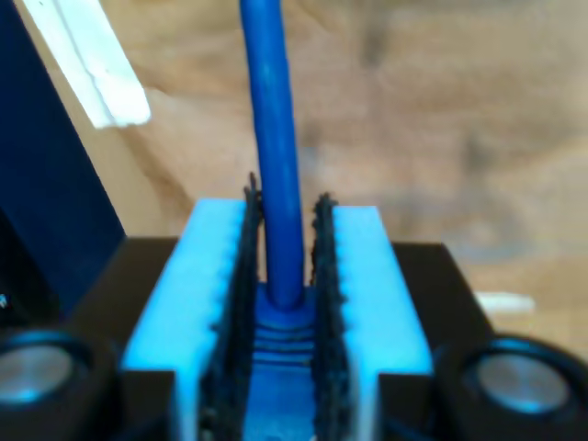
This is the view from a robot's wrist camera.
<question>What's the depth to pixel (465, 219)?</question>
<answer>39 cm</answer>
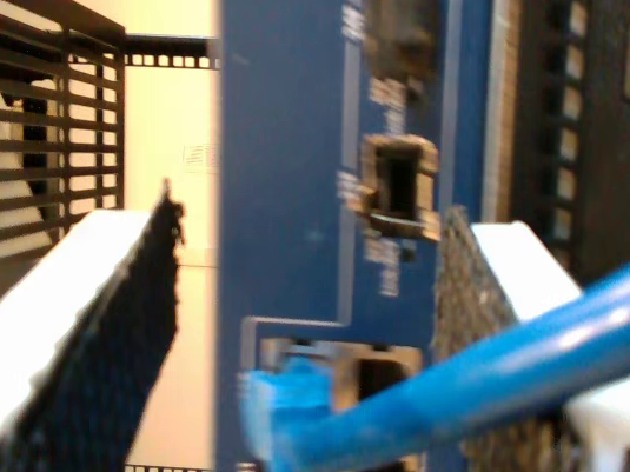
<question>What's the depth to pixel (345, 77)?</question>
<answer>13 cm</answer>
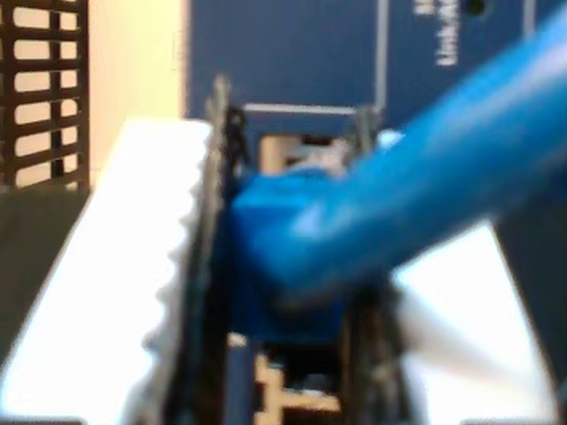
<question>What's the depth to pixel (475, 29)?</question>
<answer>12 cm</answer>
